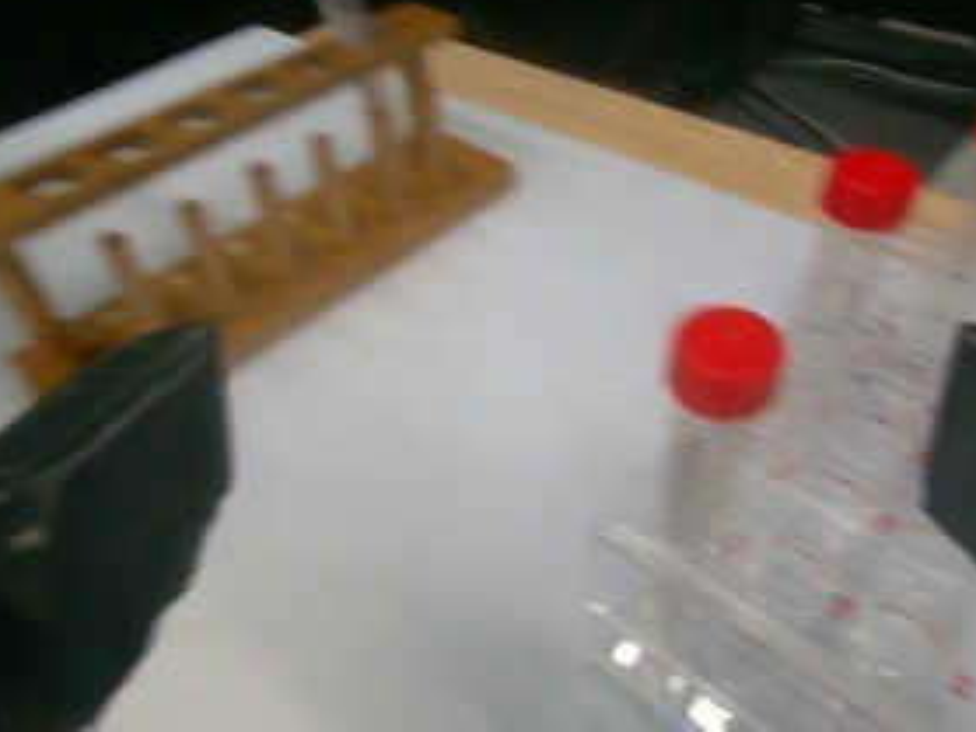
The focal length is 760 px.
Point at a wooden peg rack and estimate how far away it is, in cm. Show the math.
Pixel: (260, 274)
Edge pixels: (18, 314), (438, 121)
Apparent size = √((438 - 18)² + (314 - 121)²) = 462 px
Actual size ≈ 18.9 cm
Distance from the camera = focal length · actual size / apparent size = 760 · 18.9 / 462 = 31.1 cm
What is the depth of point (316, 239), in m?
0.36
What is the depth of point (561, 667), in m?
0.22
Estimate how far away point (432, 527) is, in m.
0.26
